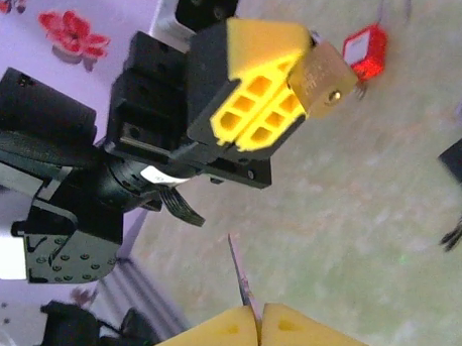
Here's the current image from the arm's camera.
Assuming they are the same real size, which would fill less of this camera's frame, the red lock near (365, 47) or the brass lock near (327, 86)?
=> the red lock
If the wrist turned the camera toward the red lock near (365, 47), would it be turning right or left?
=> right
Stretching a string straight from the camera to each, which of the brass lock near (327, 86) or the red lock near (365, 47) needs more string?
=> the red lock
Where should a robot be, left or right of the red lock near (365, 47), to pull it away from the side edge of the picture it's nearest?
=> left
